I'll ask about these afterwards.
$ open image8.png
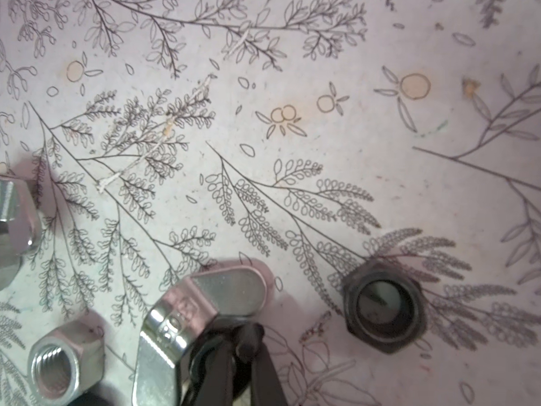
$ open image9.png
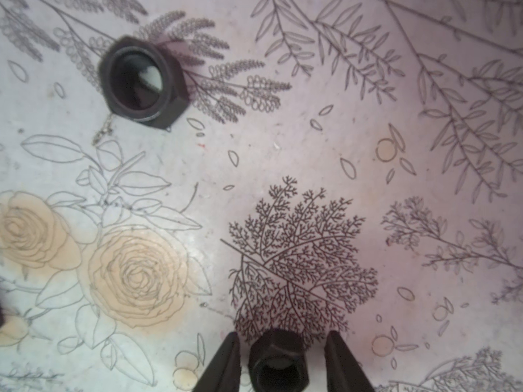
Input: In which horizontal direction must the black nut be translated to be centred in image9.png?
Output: right
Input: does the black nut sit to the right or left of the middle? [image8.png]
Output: right
